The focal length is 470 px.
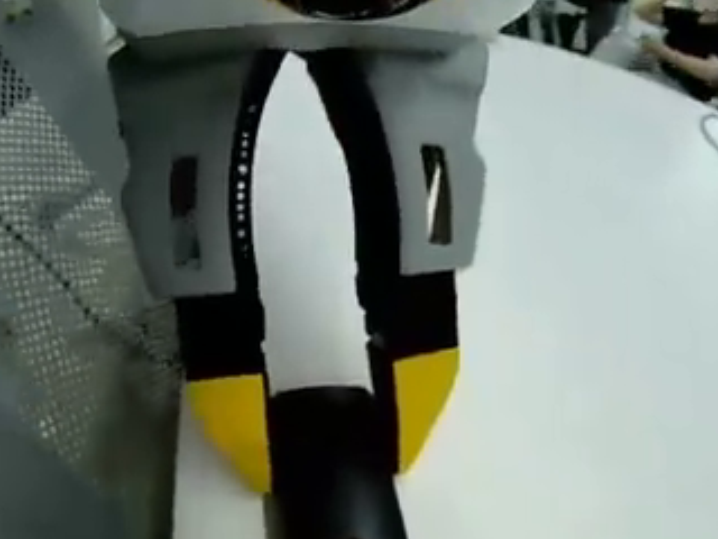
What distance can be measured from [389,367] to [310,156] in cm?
20.4

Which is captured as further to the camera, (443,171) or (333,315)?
(333,315)

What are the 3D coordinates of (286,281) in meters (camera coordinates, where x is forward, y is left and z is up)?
(0.212, 0.032, -0.005)

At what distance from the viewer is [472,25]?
0.287ft

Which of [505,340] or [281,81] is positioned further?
[281,81]

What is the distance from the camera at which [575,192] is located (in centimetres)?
31.3

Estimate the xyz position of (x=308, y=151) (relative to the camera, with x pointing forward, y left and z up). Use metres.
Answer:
(0.306, 0.032, 0.079)

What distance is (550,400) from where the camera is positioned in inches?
6.98

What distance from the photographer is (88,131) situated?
0.608 feet

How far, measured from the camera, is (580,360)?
0.642 ft

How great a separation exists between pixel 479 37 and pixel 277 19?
5.2 centimetres

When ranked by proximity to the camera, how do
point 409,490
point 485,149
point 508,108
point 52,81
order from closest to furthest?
point 409,490 < point 52,81 < point 485,149 < point 508,108

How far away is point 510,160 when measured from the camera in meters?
0.332

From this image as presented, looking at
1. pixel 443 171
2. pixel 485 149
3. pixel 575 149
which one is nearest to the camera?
pixel 443 171

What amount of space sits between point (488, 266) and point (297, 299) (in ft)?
0.320

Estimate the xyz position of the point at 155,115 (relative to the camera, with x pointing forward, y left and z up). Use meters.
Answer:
(0.100, 0.045, 0.038)

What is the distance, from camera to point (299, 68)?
1.456ft

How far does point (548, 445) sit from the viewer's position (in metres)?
0.161

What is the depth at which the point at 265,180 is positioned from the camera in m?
0.276

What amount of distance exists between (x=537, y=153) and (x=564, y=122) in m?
0.109

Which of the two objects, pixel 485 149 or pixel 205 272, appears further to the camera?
pixel 485 149

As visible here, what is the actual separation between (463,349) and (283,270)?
0.088 meters

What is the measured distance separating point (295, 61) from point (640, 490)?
0.469 metres
